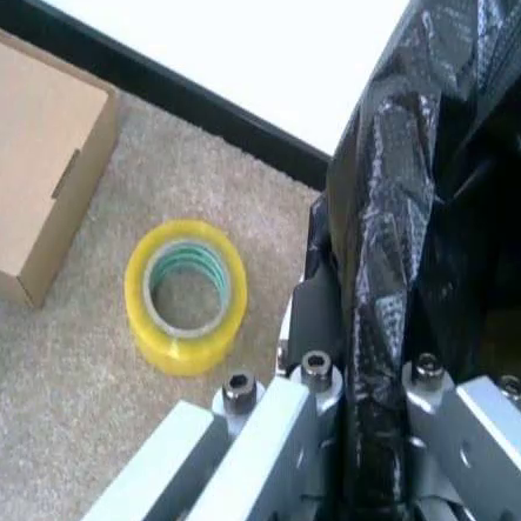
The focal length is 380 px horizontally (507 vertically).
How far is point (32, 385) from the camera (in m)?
0.36
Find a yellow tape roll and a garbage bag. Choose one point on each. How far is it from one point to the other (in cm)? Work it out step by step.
Yellow tape roll: pixel (178, 244), depth ≈ 42.0 cm
Garbage bag: pixel (512, 167), depth ≈ 14.7 cm
Gap in the image plane ≈ 22.8 cm
Depth gap = 42.0 - 14.7 = 27.3 cm
Straight-line distance = √(gap in the image plane² + depth gap²) = √(22.8² + 27.3²) = 35.6 cm
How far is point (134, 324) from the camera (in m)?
0.38
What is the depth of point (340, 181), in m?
0.12
